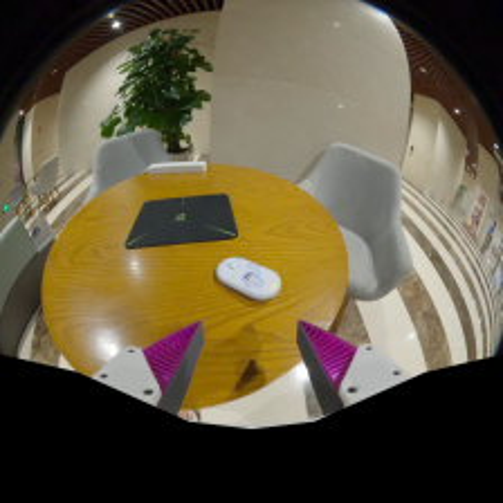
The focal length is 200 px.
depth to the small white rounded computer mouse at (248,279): 30.5 centimetres
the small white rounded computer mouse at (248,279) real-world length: 10.7 centimetres
